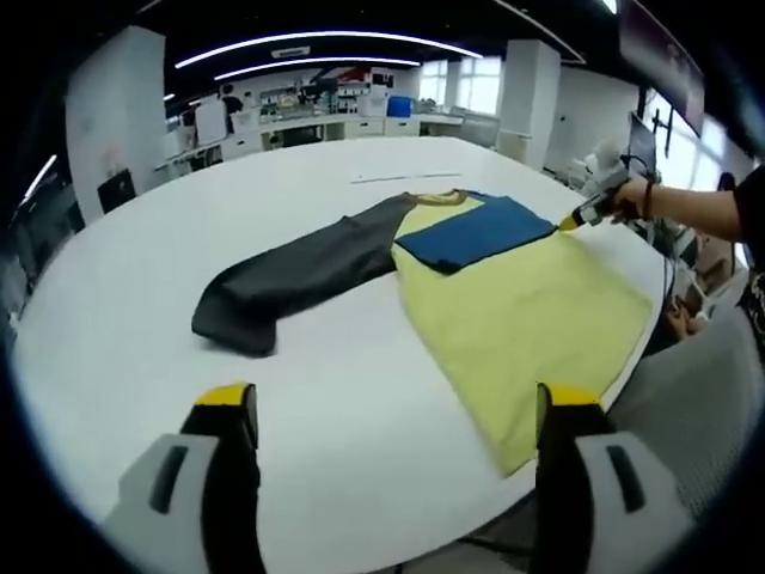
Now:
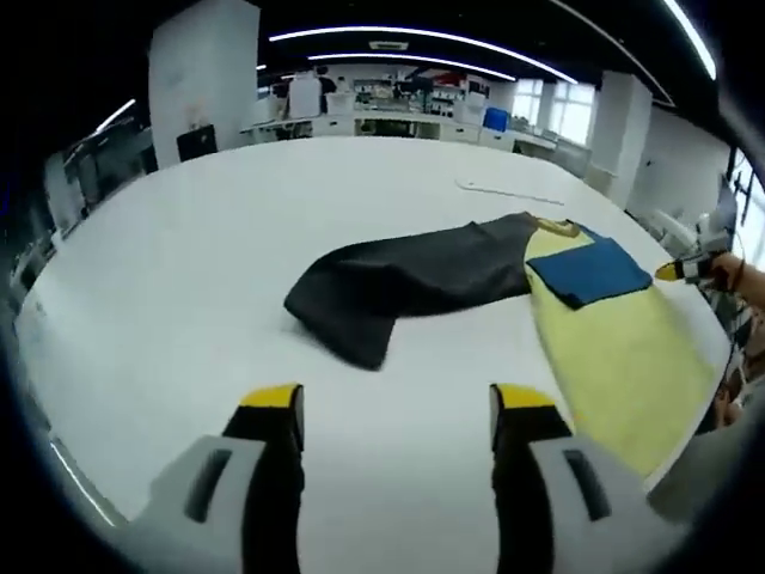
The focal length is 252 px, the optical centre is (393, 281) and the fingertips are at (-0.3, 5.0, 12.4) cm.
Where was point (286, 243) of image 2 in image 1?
[195, 272]
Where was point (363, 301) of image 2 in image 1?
[247, 312]
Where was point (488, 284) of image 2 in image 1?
[350, 271]
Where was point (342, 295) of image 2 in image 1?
[234, 309]
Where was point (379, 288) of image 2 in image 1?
[254, 298]
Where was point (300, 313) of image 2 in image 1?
[205, 330]
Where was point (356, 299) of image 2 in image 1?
[242, 311]
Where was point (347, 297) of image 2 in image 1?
[235, 311]
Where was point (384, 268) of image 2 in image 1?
[256, 279]
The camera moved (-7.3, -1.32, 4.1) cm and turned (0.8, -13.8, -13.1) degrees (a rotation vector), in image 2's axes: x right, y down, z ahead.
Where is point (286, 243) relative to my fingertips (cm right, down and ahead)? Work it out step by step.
Match in image 1: (195, 272)
Lens distortion: too large to triangulate
Estimated depth ≈ 29.6 cm
Right of the camera ≈ -13.6 cm
Down from the camera ≈ -4.8 cm
Offset = (right, down, depth) - fingertips = (-13.6, -4.8, 29.6) - (-0.3, 5.0, 12.4) = (-13.3, -9.8, 17.2) cm
If I closed now, would that point be between the fingertips? no
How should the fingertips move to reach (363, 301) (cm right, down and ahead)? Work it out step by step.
Match in image 1: (247, 312)
Lens distortion: too large to triangulate
Estimated depth ≈ 21.6 cm
Right of the camera = (x - centre x) · depth / focal length = (363 - 393) · 21.6 / 252 = -2.6 cm
Down from the camera = (y - centre y) · depth / focal length = (301 - 281) · 21.6 / 252 = 1.7 cm
Offset = (right, down, depth) - fingertips = (-2.6, 1.7, 21.6) - (-0.3, 5.0, 12.4) = (-2.3, -3.3, 9.2) cm
If I closed now, would that point be between the fingertips? no
